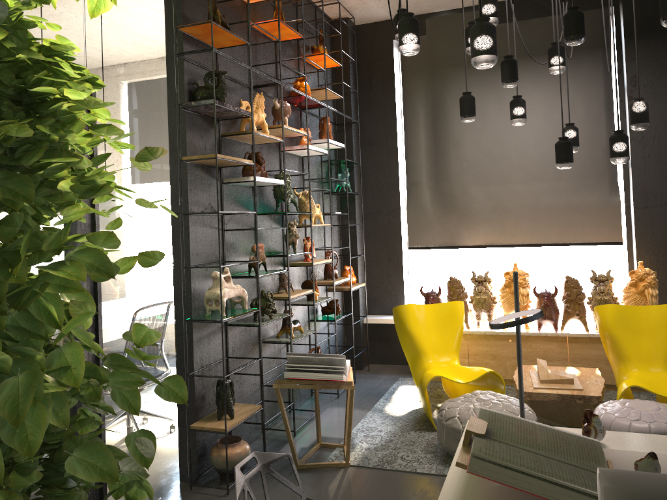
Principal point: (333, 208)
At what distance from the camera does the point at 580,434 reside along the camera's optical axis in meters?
1.88

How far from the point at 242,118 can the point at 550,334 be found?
344cm

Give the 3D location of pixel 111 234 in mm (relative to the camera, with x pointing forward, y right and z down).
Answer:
(990, -382, 45)

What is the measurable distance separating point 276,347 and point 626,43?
14.3 ft

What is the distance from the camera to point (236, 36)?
152 inches

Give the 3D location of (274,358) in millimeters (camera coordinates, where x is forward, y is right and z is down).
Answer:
(4480, -458, 1168)

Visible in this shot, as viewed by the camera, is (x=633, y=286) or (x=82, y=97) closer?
(x=82, y=97)

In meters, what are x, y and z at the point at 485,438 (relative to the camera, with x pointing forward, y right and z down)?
(1.70, 0.45, 0.68)

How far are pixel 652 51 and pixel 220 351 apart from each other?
480 cm

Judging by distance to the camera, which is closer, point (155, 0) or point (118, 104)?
point (118, 104)

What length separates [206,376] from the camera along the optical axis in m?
3.55

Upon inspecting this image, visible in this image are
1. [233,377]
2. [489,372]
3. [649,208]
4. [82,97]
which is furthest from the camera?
[649,208]

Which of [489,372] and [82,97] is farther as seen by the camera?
[489,372]

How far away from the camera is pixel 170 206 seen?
364 centimetres

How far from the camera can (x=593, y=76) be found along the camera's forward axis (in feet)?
19.2

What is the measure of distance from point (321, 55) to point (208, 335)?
9.70 feet

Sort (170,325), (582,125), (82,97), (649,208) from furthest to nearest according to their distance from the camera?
(582,125) > (649,208) > (170,325) > (82,97)

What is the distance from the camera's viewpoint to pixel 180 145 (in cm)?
365

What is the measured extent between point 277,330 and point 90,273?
4055 mm

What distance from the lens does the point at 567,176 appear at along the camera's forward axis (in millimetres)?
5933

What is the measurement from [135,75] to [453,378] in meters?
3.19

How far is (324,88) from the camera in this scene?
5.45 metres

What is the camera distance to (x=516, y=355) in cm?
549
